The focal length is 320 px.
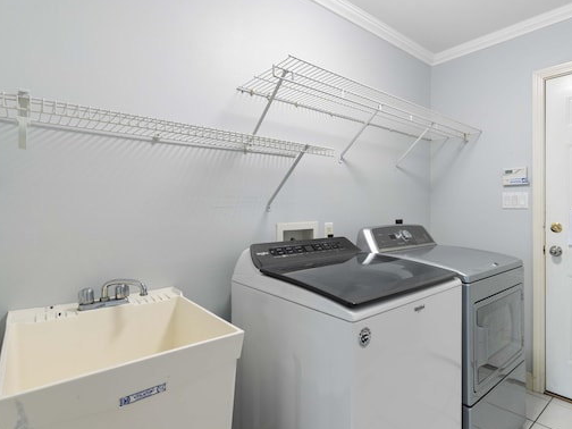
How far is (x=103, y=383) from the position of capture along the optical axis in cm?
75

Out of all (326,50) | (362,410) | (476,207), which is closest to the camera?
(362,410)

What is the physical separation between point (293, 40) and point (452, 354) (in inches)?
72.6

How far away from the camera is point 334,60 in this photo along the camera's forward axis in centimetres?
207

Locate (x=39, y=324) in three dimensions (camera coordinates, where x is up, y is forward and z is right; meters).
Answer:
(-0.34, 1.09, -0.77)

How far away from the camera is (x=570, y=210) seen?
2027mm

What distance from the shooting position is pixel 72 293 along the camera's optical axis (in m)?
1.28

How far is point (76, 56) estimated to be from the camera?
4.19ft

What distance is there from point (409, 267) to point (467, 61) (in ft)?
6.99

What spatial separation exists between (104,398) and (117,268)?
681 millimetres

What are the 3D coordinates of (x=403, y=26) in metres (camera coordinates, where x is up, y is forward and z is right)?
(1.43, 2.34, 0.90)

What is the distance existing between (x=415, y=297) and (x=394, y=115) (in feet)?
5.18

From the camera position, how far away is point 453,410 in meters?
1.33

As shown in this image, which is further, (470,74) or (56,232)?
(470,74)

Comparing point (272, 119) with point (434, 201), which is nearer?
point (272, 119)

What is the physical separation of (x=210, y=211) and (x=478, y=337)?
4.62 ft

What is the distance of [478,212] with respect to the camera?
2.50 meters

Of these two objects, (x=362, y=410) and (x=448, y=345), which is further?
(x=448, y=345)

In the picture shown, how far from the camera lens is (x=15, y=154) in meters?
1.18

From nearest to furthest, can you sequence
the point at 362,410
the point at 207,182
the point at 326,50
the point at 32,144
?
the point at 362,410 < the point at 32,144 < the point at 207,182 < the point at 326,50

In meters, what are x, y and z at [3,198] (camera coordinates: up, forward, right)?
(0.06, 1.17, -0.94)

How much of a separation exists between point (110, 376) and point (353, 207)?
173cm

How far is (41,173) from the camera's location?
122 centimetres
